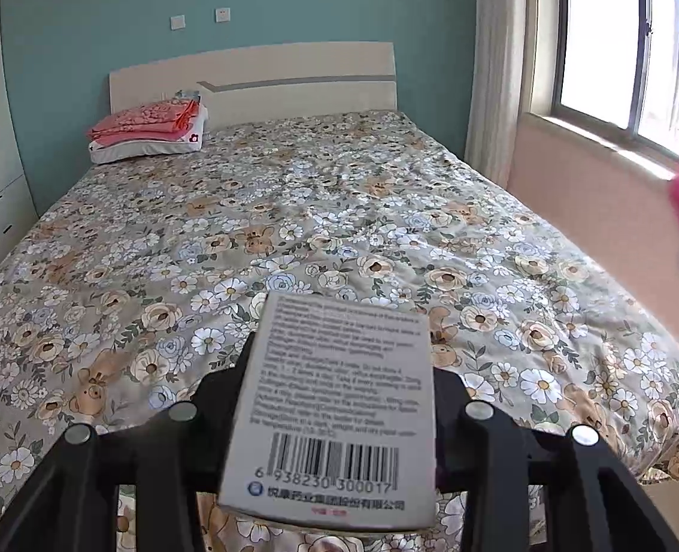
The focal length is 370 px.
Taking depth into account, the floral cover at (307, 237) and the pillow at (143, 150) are 124 cm apart.
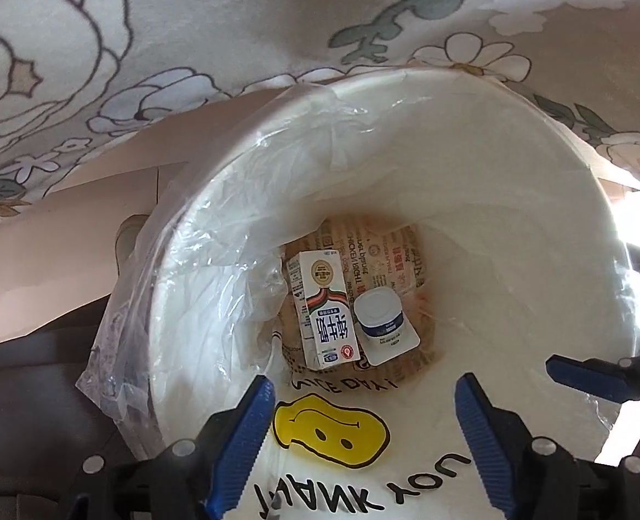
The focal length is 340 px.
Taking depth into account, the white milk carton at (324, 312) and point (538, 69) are 29 cm apart.
